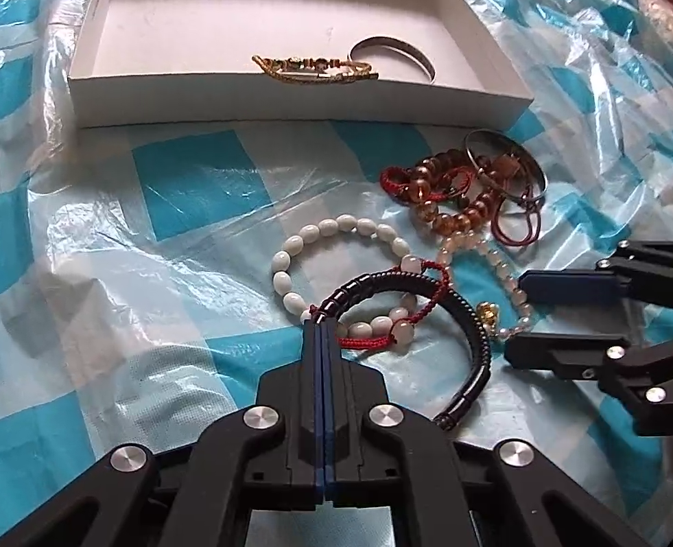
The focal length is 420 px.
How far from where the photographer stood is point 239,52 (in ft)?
0.786

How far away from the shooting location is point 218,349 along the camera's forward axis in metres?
0.145

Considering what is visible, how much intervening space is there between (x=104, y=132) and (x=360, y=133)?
0.144 metres

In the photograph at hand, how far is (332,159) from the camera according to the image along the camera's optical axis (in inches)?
8.69

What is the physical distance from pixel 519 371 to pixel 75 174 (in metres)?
0.226

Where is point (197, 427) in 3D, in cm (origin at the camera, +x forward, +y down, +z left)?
(12.3, 5.0, 4.3)

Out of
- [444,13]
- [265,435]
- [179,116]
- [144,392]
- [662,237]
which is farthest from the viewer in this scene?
[444,13]

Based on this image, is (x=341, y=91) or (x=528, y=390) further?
(x=341, y=91)

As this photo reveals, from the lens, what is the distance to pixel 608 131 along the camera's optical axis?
0.973 feet

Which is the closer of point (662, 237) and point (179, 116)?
point (179, 116)

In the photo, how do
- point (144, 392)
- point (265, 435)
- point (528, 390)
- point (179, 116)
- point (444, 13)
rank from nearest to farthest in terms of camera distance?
point (265, 435)
point (144, 392)
point (528, 390)
point (179, 116)
point (444, 13)

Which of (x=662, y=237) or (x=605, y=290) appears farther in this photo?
(x=662, y=237)

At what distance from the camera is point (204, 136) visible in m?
0.204

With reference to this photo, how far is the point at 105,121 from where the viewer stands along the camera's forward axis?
18.6 cm

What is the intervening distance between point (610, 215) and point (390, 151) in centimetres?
17.3

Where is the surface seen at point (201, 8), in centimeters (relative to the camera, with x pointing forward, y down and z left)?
(25.0, -18.9, 9.6)

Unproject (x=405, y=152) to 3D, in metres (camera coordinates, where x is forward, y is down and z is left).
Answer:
(0.241, -0.071, -0.042)

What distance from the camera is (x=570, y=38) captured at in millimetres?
361

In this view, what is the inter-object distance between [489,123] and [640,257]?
0.140 meters

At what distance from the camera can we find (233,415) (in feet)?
0.271

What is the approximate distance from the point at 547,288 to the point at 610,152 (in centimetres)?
18.2

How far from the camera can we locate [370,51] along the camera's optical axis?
275 millimetres

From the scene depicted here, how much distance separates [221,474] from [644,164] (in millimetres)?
413
